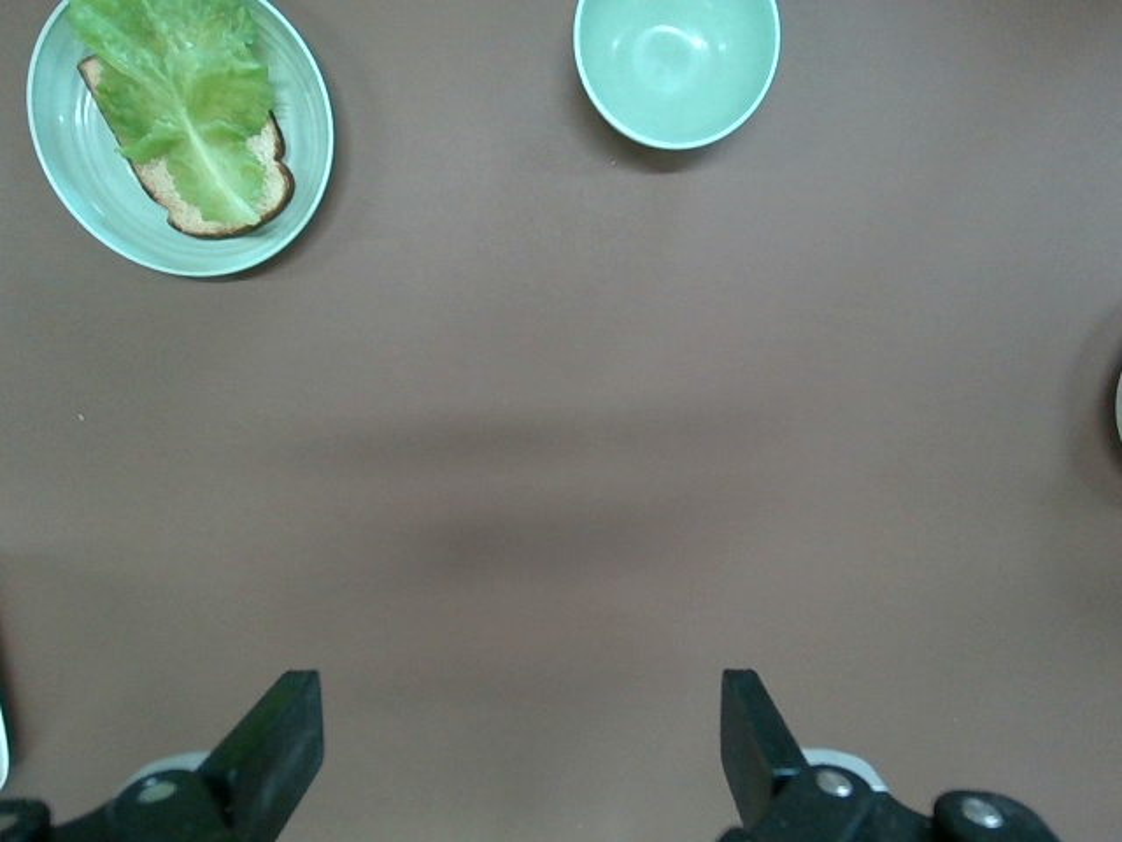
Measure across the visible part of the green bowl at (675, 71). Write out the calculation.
Physical size ≈ 12.7 cm
Edges: (581, 74), (774, 74)
Size in pixels = 774 - 581 = 193 px
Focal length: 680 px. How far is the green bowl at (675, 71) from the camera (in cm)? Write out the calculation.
Depth = focal length × physical size / size in pixels = 680 × 12.7 / 193 = 44.7 cm
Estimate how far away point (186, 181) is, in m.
0.448
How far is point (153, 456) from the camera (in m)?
0.523
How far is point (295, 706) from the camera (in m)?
0.136
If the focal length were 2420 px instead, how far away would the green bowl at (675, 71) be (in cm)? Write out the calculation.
Depth = focal length × physical size / size in pixels = 2420 × 12.7 / 193 = 159.2 cm
